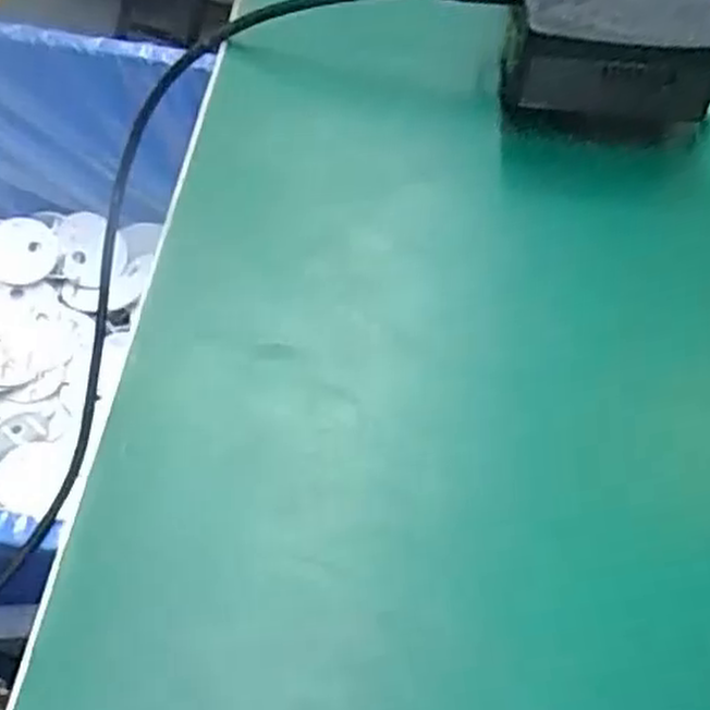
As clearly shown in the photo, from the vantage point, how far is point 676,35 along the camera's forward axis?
0.326m

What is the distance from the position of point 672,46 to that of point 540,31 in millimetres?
47

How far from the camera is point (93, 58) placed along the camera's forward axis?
636 millimetres

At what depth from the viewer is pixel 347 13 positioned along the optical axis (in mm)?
366

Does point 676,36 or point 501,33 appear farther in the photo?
point 501,33

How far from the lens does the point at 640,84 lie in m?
0.334

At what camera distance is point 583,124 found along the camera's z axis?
1.134 feet

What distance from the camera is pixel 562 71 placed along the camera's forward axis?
33.3 centimetres

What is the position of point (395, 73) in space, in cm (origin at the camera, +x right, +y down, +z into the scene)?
(1.6, -11.6, 36.9)

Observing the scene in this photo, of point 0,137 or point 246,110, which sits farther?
point 0,137

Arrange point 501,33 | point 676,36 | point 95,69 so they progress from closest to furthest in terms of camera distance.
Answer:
point 676,36, point 501,33, point 95,69

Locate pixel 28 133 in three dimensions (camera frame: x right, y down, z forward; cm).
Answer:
(-25.7, -17.4, 67.7)

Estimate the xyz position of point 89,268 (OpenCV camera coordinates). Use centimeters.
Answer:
(-23.0, -7.5, 74.1)

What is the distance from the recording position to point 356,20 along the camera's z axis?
36.6 cm

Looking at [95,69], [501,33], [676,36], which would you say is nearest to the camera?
[676,36]

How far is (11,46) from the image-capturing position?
2.079 feet

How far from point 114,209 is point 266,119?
96 mm

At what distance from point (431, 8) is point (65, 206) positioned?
0.455 metres

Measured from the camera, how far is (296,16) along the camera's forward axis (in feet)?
1.221

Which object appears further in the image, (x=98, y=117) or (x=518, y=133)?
(x=98, y=117)

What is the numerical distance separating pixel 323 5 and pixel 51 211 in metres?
0.432

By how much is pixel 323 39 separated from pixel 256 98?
0.122ft

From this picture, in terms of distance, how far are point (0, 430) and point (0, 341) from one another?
0.087 m
